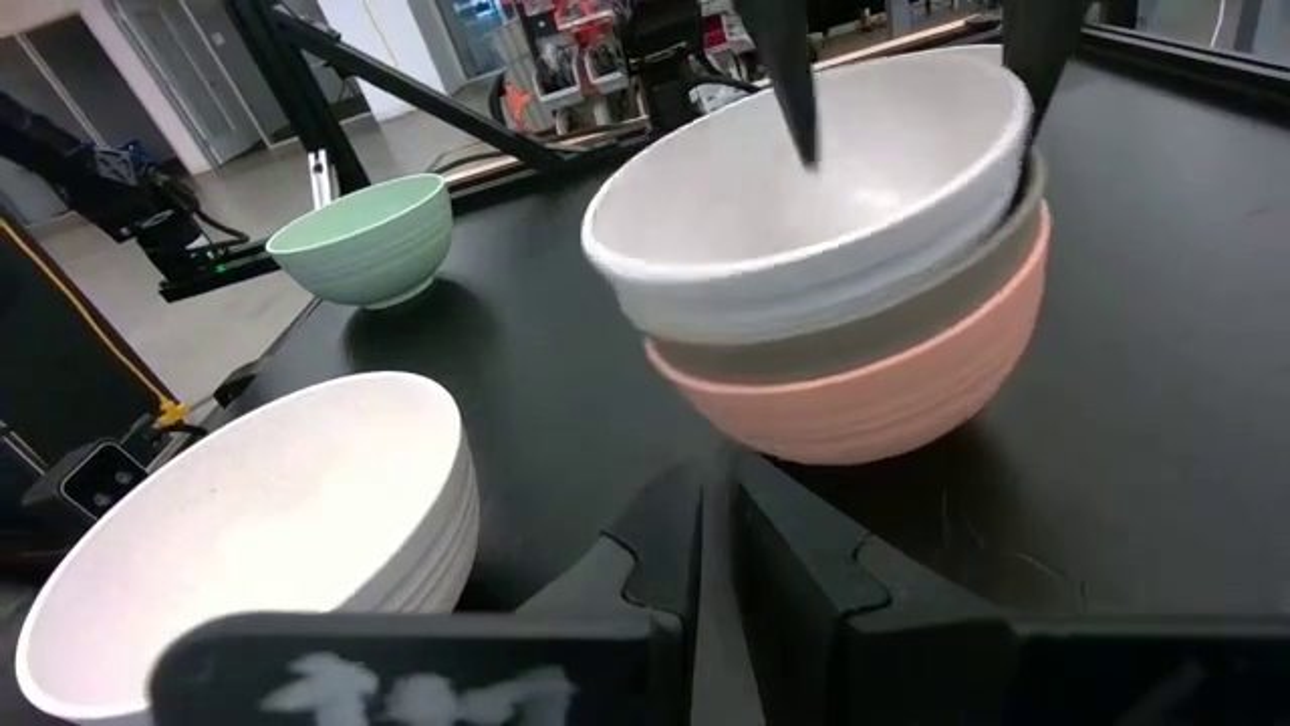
To keep a napkin apart from the salmon-orange bowl located at x=853, y=416, which side of the photo, left or right, should it be placed on?
Left.
Which way does the mint green bowl located at x=359, y=251 travel if it's shoved outward, away from the photo's middle, left or right?
Left.
Suppose another picture is butted against this photo's left edge. Is the salmon-orange bowl located at x=853, y=416 nearer that shared border than the opposite edge?
No.
Suppose a robot drags the mint green bowl located at x=359, y=251 a little to the right. Relative to the image, is that away from the centre or toward the centre?
Toward the centre.
